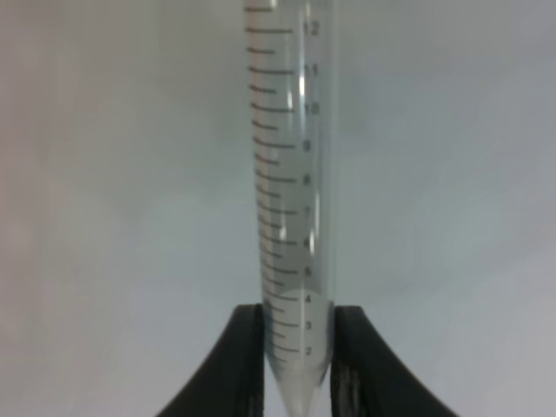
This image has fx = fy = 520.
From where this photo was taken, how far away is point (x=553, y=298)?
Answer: 22.6 cm
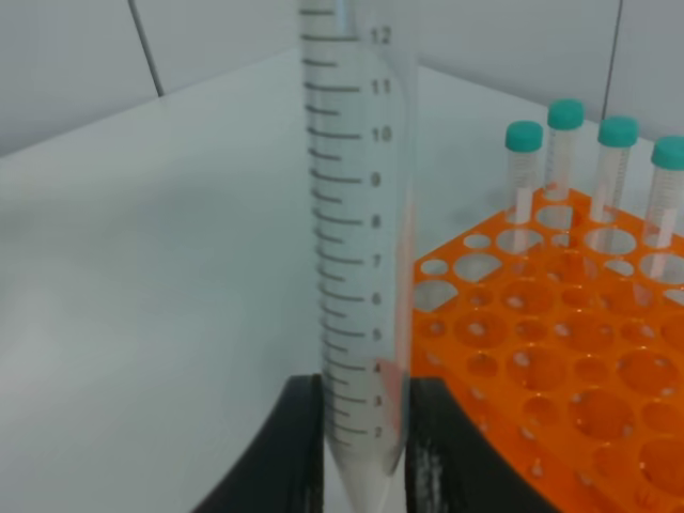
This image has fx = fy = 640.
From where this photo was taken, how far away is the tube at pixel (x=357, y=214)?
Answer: 9.7 cm
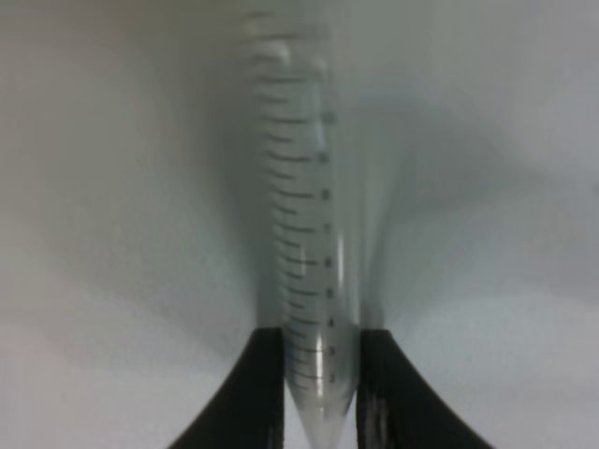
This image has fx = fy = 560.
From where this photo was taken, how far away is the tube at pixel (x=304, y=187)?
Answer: 10.9 cm
